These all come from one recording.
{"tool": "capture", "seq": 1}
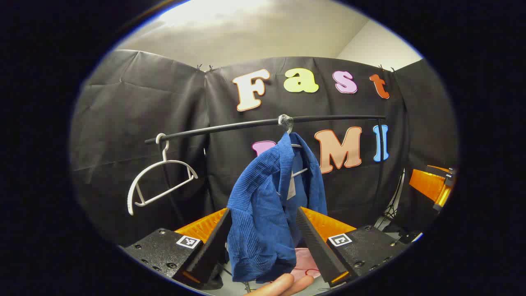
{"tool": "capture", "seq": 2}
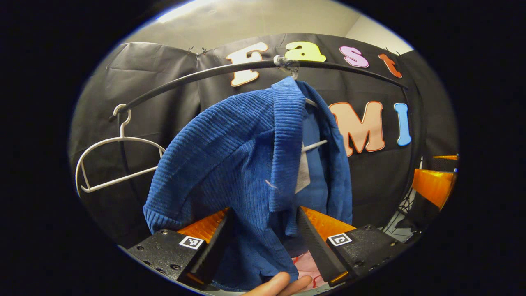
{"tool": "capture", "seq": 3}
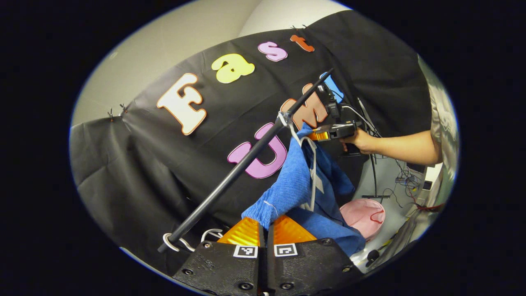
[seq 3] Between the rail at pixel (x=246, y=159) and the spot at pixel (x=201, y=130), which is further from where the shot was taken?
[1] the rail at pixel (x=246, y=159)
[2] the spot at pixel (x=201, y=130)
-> 2
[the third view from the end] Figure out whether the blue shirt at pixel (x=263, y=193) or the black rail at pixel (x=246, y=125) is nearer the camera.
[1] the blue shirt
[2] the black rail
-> 1
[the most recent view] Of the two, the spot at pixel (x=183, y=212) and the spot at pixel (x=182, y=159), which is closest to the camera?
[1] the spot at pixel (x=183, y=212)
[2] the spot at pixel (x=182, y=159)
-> 1
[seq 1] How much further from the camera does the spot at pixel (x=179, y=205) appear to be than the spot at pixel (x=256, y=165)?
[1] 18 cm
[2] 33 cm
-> 2
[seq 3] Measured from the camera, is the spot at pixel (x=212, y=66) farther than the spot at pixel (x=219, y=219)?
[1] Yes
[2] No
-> 2
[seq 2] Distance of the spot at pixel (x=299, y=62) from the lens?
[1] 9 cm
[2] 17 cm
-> 2
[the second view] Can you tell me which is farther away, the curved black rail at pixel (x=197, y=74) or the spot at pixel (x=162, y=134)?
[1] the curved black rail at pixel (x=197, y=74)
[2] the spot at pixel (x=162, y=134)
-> 2
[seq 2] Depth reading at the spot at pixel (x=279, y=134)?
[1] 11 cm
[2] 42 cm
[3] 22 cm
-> 1
